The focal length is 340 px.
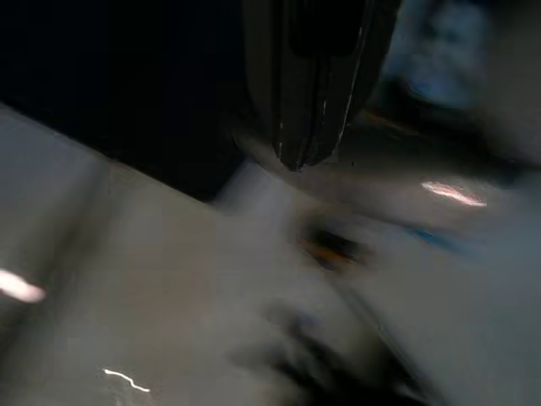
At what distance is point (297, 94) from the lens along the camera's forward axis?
0.237 ft

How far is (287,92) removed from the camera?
0.073 meters

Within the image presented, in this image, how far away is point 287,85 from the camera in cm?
7.1

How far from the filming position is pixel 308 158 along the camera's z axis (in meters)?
0.093

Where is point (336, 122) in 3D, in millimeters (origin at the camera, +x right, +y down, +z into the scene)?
(15, -20, 79)

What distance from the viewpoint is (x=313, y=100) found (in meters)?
0.073

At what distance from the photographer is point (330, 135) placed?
0.083 metres

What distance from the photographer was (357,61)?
6.6 cm

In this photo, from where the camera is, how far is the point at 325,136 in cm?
8.3

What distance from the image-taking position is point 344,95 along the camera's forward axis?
0.237 ft
